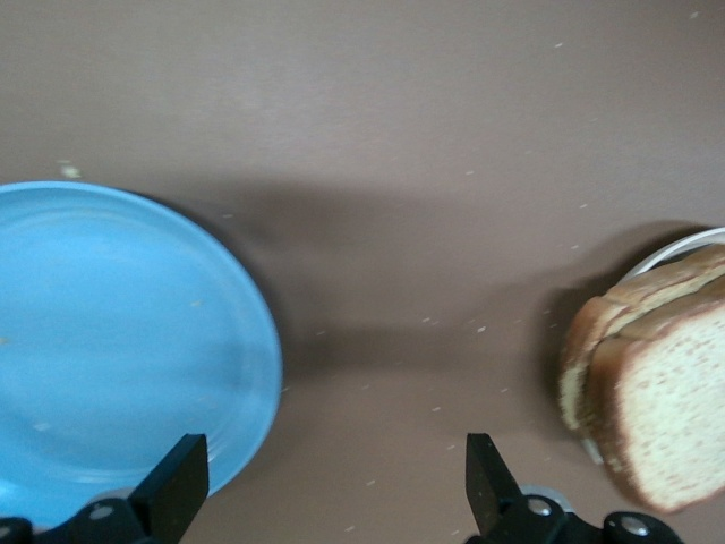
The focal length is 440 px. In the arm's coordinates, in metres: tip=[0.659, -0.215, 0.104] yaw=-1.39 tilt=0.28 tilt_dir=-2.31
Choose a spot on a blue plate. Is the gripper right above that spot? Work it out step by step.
Blue plate: pixel (114, 341)
Where the gripper would land: (318, 325)
Offset right in the picture ≈ -0.114 m
Offset up in the picture ≈ 0.004 m
Picture right, in the arm's axes = (cos(yaw), sin(yaw)) = (cos(-1.39), sin(-1.39)) = (0.180, -0.984)
Picture up, in the arm's axes = (-sin(yaw), cos(yaw)) = (0.984, 0.180)
Move = offset right · picture right + offset up · picture up = -0.114 · (0.180, -0.984) + 0.004 · (0.984, 0.180) = (-0.017, 0.113) m
Goal = tip + move = (0.659, -0.215) + (-0.017, 0.113) = (0.642, -0.102) m
Length of the move = √((-0.017)² + 0.113²) = 0.114 m
Lined up (within 0.02 m)? 0.114 ≥ 0.02, so no
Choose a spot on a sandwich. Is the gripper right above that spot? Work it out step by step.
Sandwich: pixel (657, 397)
Where the gripper would land: (318, 325)
Offset right in the picture ≈ 0.185 m
Offset up in the picture ≈ -0.034 m
Picture right, in the arm's axes = (cos(yaw), sin(yaw)) = (cos(-1.39), sin(-1.39)) = (0.180, -0.984)
Picture up, in the arm's axes = (-sin(yaw), cos(yaw)) = (0.984, 0.180)
Move = offset right · picture right + offset up · picture up = 0.185 · (0.180, -0.984) + (-0.034) · (0.984, 0.180) = (0.000, -0.188) m
Goal = tip + move = (0.659, -0.215) + (0.000, -0.188) = (0.659, -0.403) m
Length of the move = √(0.000² + (-0.188)²) = 0.188 m
Lined up (within 0.02 m)? 0.188 ≥ 0.02, so no
